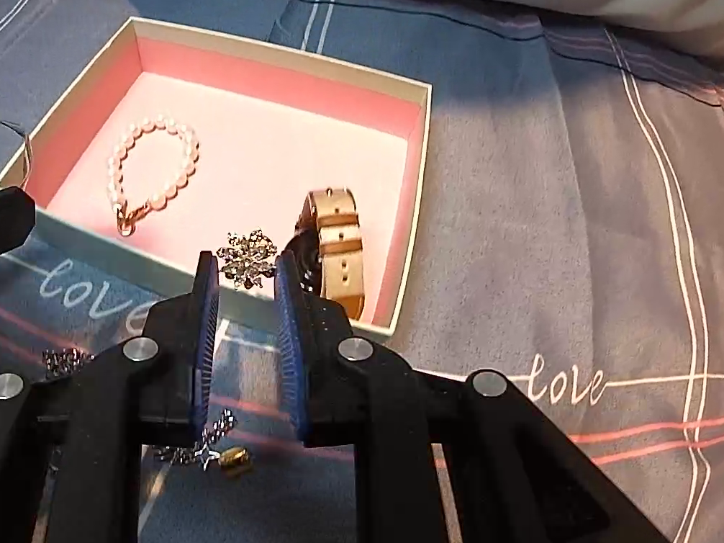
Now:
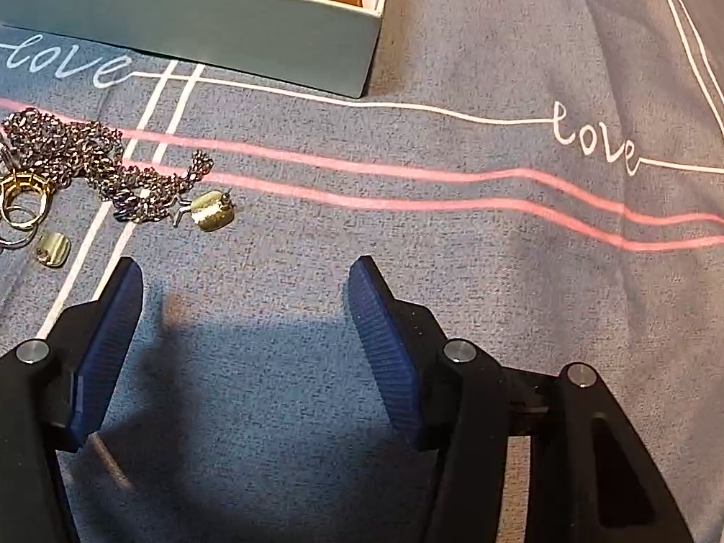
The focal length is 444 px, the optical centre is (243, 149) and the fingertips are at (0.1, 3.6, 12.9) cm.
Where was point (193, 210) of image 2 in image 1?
[219, 459]
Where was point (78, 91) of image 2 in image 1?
[112, 333]
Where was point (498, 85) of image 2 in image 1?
[489, 338]
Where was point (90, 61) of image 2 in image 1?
[121, 303]
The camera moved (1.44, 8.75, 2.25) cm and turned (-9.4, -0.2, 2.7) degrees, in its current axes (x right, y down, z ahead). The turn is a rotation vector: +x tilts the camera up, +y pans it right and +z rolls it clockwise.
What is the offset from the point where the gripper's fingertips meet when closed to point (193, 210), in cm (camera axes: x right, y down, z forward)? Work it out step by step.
Same point in image 1: (219, 459)
Lens distortion: too large to triangulate
Depth ≈ 15.6 cm
Right of the camera = (x − centre x) × depth ÷ focal length = (193 − 243) × 15.6 ÷ 444 = -1.8 cm
Down from the camera = (y − centre y) × depth ÷ focal length = (210 − 149) × 15.6 ÷ 444 = 2.1 cm
Offset = (right, down, depth) − fingertips = (-1.8, 2.1, 15.6) − (0.1, 3.6, 12.9) = (-1.9, -1.5, 2.7) cm
Is that point where the fingertips would close? no
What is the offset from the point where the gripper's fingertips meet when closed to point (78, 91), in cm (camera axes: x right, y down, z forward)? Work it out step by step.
Same point in image 1: (112, 333)
Lens distortion: too large to triangulate
Depth ≈ 19.2 cm
Right of the camera ≈ -7.5 cm
Down from the camera ≈ -2.7 cm
Offset = (right, down, depth) − fingertips = (-7.5, -2.7, 19.2) − (0.1, 3.6, 12.9) = (-7.6, -6.3, 6.3) cm
Is that point where the fingertips would close? no
